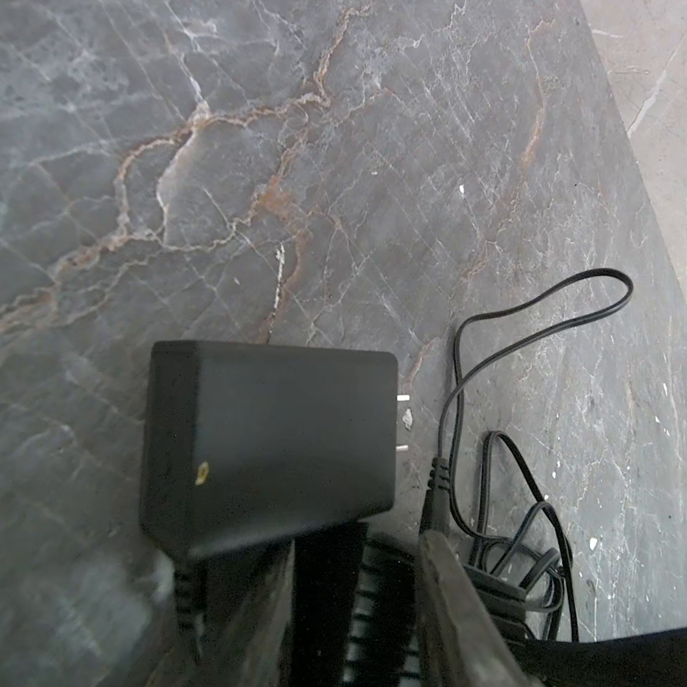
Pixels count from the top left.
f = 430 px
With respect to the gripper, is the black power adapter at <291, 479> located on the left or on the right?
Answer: Left.
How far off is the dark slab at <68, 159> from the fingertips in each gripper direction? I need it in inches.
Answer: 2.3in to the left; 2.9in up; 1.4in forward.
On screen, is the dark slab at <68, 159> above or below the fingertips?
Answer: Above.
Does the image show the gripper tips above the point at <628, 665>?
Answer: Yes.
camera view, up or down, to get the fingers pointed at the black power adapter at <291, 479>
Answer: Up.
